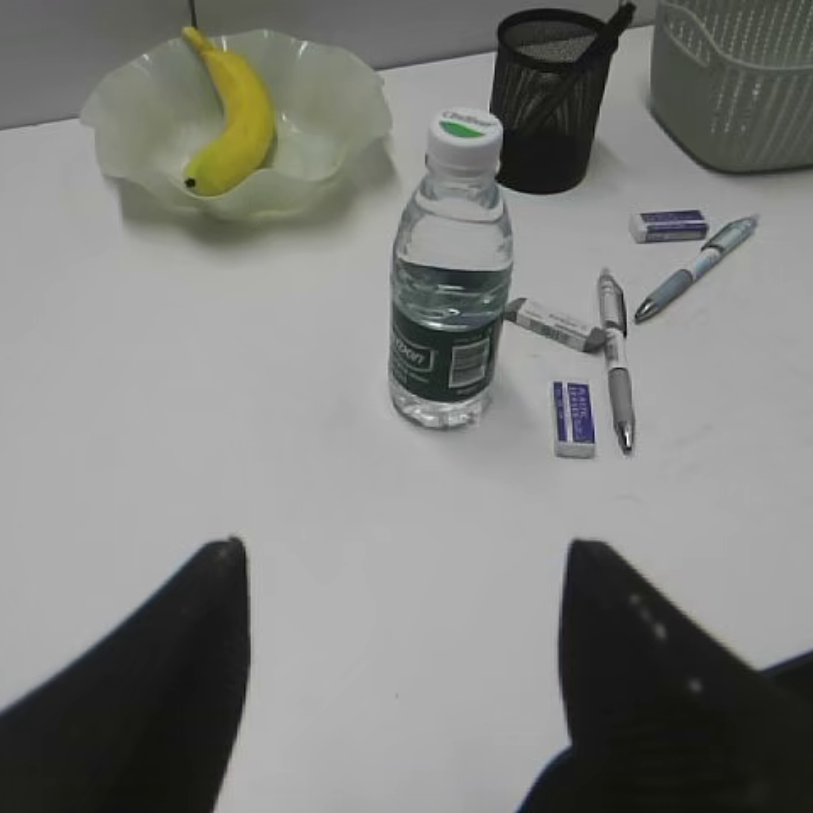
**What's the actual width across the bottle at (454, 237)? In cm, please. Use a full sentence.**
Edge to edge, the bottle at (454, 237) spans 5.4 cm.

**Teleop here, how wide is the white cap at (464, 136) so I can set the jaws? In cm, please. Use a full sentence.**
The estimated width of the white cap at (464, 136) is 3.0 cm.

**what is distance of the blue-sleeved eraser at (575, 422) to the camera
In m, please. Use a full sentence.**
In camera coordinates, the blue-sleeved eraser at (575, 422) has a depth of 0.446 m.

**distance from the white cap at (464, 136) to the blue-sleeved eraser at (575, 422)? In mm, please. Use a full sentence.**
The real-world distance between the white cap at (464, 136) and the blue-sleeved eraser at (575, 422) is approximately 175 mm.

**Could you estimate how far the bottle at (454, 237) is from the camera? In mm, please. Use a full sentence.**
The camera is separated from the bottle at (454, 237) by 367 mm.

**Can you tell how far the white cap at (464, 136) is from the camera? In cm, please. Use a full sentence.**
The white cap at (464, 136) sits 34.4 cm from the camera.

